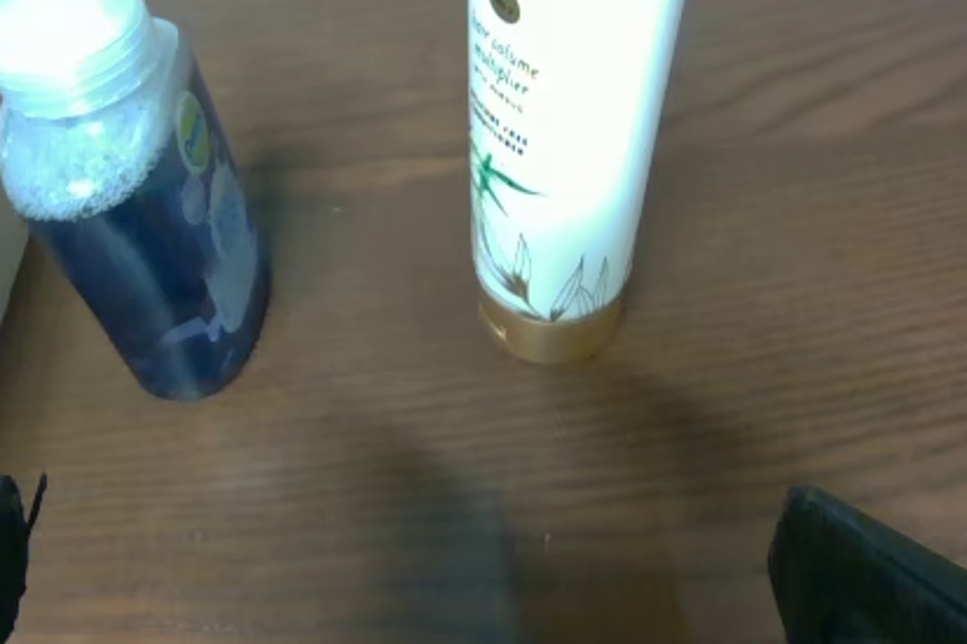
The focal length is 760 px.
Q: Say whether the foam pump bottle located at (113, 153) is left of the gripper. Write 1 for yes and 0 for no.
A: 1
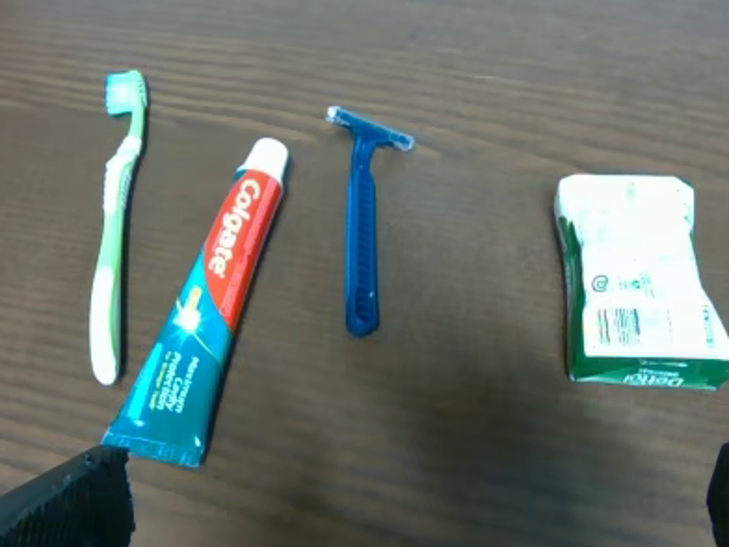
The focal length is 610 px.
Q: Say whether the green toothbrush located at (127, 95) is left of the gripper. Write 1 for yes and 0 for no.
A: 1
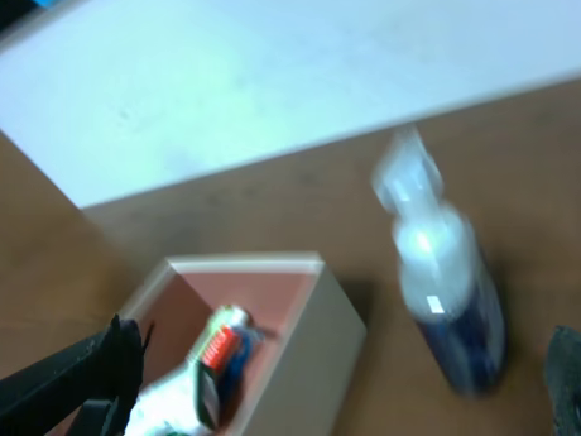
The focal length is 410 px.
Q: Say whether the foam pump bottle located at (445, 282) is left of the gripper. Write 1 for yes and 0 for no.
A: 0
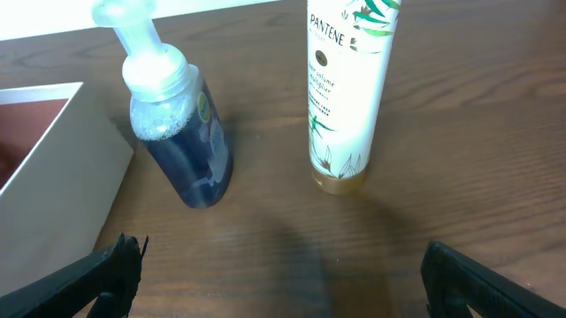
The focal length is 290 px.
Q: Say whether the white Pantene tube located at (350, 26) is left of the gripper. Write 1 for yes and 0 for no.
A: 0
